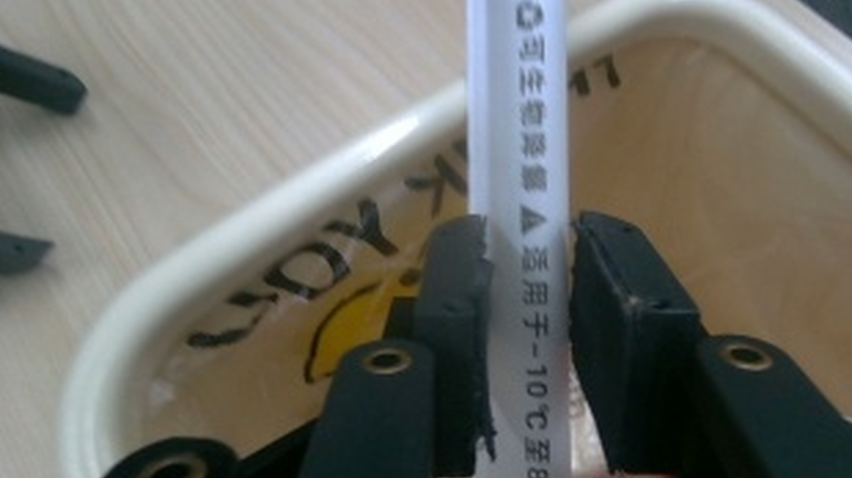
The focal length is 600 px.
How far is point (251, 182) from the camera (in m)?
0.270
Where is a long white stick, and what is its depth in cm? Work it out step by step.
Pixel: (518, 61)
Edges: (488, 219), (568, 219)
Size in the image = 568 − 488 = 80 px
True size ≈ 1.3 cm
Distance from the camera = focal length × true size ÷ size in the image = 600 × 1.3 ÷ 80 = 9.8 cm
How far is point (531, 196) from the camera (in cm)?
9.8
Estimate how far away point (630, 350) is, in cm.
7.4
